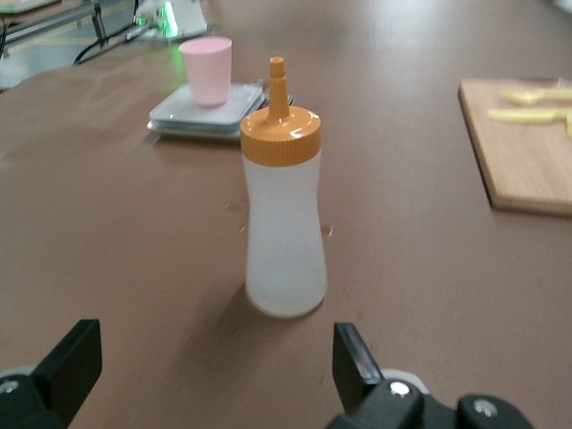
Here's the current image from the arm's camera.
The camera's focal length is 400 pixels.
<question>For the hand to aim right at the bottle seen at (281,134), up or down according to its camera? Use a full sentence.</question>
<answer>For the fingers to point right at the bottle seen at (281,134), the wrist-cam view says move up.</answer>
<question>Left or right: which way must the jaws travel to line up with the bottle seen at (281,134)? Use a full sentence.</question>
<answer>From the hand's current position, the bottle seen at (281,134) is to the right.</answer>
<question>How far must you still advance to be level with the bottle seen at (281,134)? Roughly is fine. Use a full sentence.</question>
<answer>The axial distance from the jaws to the bottle seen at (281,134) is 3 inches.</answer>
